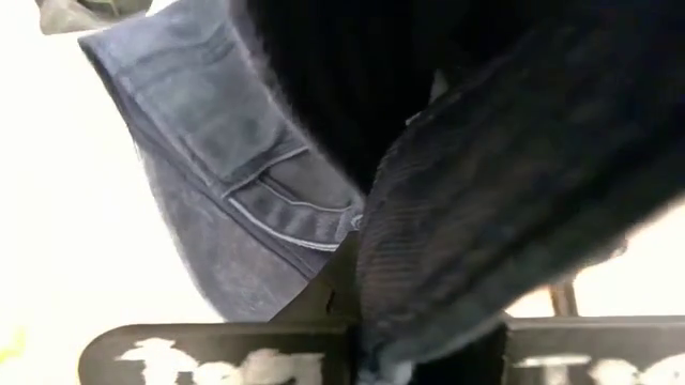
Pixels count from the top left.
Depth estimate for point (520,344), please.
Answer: 3.6 cm
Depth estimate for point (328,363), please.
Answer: 3.5 cm
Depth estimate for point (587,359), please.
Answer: 3.6 cm
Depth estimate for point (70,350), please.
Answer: 38.9 cm
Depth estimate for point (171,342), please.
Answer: 3.4 cm
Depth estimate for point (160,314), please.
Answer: 38.8 cm
